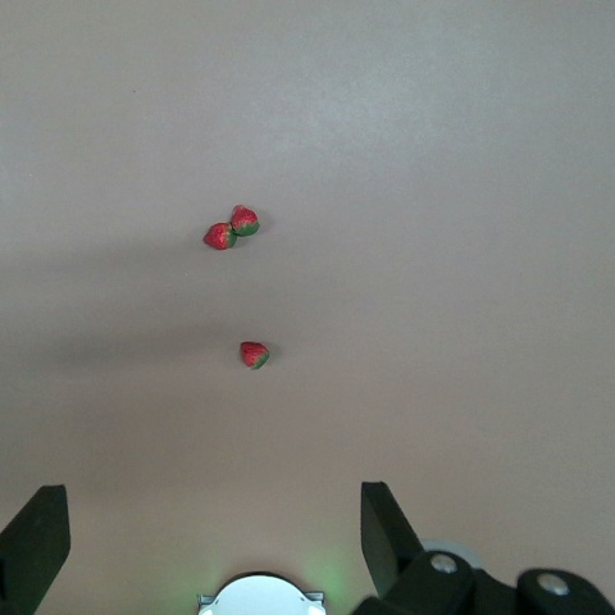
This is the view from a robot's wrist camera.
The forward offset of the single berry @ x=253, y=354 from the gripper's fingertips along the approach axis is 45 cm.
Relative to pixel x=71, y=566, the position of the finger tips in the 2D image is higher.
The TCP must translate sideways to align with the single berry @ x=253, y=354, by 2 cm to the right.
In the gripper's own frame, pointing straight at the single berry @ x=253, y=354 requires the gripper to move down.
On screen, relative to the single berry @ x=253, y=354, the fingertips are lower.
